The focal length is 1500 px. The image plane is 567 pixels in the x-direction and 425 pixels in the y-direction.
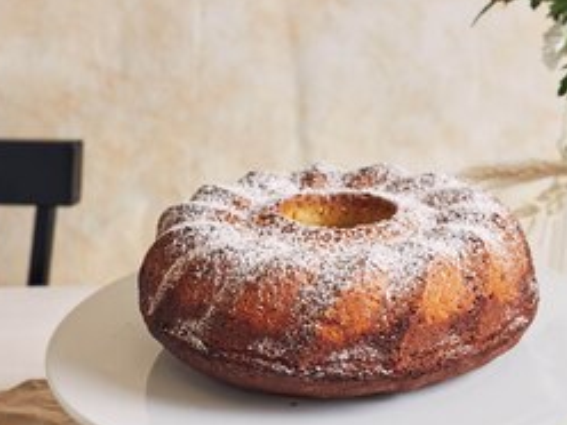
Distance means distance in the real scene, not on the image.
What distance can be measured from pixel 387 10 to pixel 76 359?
0.88 m

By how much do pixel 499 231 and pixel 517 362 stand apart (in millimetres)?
92

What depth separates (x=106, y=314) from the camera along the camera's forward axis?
112 cm

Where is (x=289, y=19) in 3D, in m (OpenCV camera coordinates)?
(0.01, -0.23, 1.81)

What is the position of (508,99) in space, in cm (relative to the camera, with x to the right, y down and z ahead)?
(28, -14, 185)

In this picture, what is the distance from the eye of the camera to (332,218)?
3.60 feet

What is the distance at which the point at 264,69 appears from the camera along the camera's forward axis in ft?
5.98

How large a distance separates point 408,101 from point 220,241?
859mm

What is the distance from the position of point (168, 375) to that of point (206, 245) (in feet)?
0.32

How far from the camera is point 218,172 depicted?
186cm

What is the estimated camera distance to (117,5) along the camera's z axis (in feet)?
5.87

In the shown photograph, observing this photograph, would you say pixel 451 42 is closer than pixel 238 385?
No

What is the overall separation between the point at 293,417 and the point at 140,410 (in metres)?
0.10

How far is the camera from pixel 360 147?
1.86m

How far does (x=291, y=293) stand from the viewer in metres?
0.96

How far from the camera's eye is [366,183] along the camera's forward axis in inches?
46.1

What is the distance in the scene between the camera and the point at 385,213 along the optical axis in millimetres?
1080

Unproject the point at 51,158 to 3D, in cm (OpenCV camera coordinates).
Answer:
(-26, -6, 170)

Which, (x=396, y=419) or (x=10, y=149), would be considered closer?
(x=396, y=419)

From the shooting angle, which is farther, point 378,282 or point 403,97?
point 403,97

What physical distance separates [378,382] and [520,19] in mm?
954
